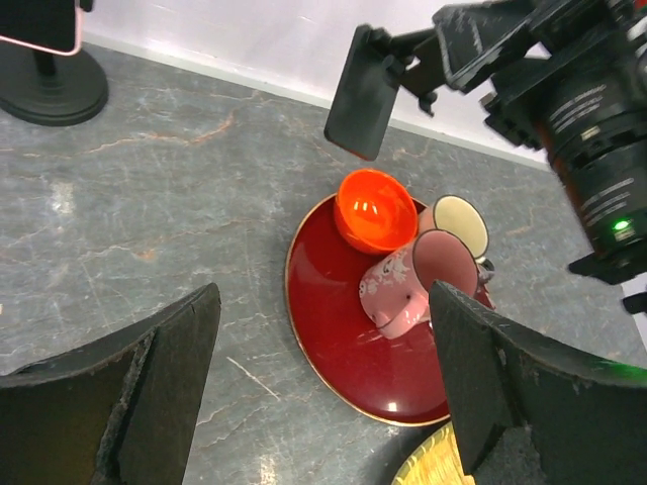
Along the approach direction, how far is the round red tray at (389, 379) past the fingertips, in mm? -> About 92 millimeters along the axis.
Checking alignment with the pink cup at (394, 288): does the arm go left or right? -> Right, I think.
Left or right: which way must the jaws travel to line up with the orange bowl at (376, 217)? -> Hmm, right.
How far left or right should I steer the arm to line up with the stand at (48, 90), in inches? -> Around 11.5 inches to the left.
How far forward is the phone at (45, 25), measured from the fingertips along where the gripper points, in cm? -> Approx. 25.3 centimeters.
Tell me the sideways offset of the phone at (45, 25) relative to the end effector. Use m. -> That's 0.224 meters to the left.
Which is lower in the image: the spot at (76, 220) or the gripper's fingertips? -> The gripper's fingertips are lower in the image.
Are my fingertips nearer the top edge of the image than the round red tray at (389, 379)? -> Yes.
